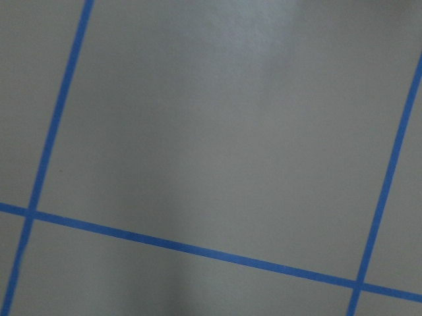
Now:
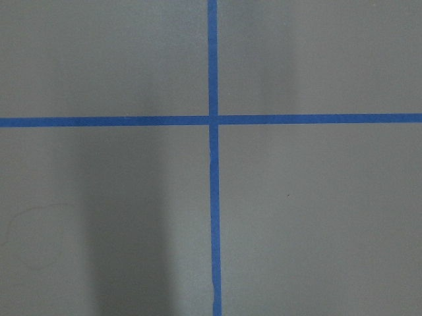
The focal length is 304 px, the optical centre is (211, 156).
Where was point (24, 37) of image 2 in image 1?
[217, 179]
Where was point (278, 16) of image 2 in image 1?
out of view
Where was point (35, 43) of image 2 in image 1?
[226, 186]
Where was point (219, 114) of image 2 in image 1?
[366, 284]
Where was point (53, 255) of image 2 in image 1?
out of view
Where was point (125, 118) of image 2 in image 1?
[286, 269]
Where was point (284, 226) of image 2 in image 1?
out of view
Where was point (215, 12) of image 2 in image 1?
[386, 197]
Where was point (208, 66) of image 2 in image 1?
[368, 241]
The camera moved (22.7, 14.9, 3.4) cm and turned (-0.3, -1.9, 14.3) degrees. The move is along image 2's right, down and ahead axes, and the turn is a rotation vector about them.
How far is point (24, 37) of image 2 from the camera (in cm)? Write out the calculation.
Same point in image 1: (217, 179)
Lens distortion: small
With the camera's turn undone = (217, 179) rotated by (0.3, 1.9, -14.3) degrees = (232, 174)
Parallax in x = 232 - 24 = 208 px
Pixels from centre = 232 - 211 = 21 px
Depth = (focal length × move right - pixels from centre × move ahead) / parallax = (304 × 22.7 - 21 × 3.4) / 208 = (6900.8 - 71.4) / 208 = 6829.4 / 208 = 32.8 cm
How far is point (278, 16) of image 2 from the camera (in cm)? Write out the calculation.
Same point in image 1: out of view, so can't triangulate
Depth ≈ 33.2 cm
